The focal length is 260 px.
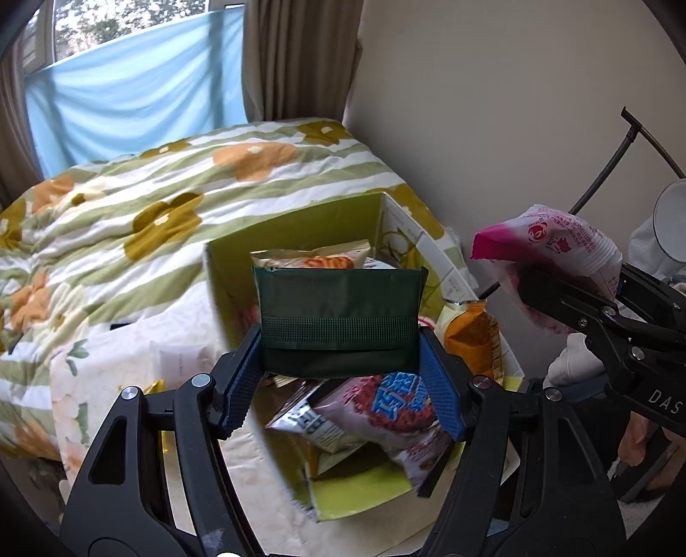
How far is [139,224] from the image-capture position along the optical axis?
25.33 inches

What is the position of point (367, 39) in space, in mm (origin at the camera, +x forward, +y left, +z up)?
(920, -113, 1076)

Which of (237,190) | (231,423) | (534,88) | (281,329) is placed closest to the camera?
(231,423)

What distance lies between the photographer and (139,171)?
0.760 meters

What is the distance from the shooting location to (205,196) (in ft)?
2.427

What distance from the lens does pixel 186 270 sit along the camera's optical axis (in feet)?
1.890

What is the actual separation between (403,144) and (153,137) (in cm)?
118.9

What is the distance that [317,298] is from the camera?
0.106 meters

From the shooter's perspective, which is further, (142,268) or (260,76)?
(260,76)

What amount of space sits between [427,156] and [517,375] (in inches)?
33.99

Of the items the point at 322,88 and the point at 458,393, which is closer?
the point at 458,393

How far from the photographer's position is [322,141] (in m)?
1.037

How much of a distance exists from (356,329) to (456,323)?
0.169 meters

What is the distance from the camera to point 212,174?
0.784m

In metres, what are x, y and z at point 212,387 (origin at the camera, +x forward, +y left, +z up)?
(0.070, 0.042, -0.040)

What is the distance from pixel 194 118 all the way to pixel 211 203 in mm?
682

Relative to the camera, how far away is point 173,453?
0.656 ft

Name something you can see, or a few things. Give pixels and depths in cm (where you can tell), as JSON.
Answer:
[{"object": "dark green packet", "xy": [338, 321], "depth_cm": 10.6}, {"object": "purple-and-blue packet", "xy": [386, 406]}, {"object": "tan packet", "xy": [313, 257]}, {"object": "open yellow-green cardboard box", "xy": [299, 232], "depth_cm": 32.6}, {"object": "orange packet", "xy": [471, 337], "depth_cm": 22.8}]
